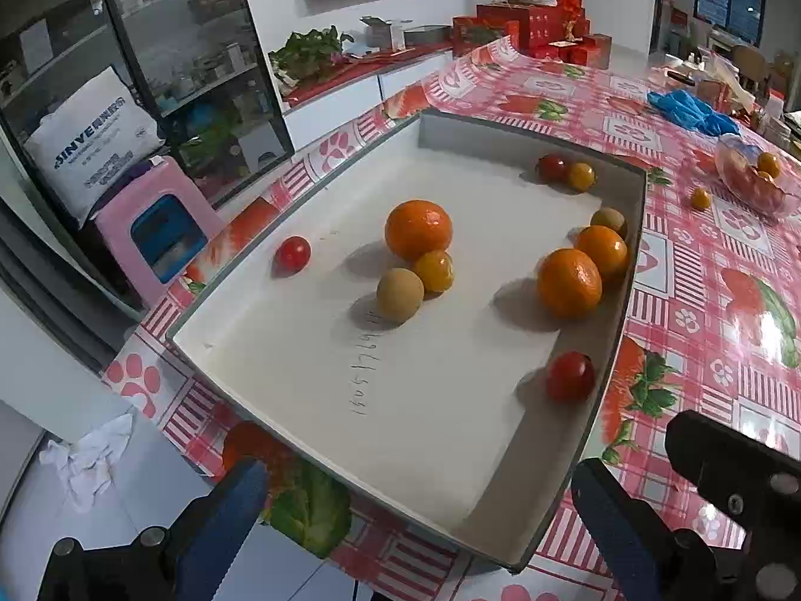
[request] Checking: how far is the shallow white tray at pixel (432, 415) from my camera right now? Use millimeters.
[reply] 173 millimeters
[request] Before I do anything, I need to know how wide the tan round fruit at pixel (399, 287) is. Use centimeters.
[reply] 2.5 centimeters
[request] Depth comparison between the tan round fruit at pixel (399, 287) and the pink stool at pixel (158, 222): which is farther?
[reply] the pink stool
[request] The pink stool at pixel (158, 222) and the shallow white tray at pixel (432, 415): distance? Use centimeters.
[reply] 103.1 centimeters
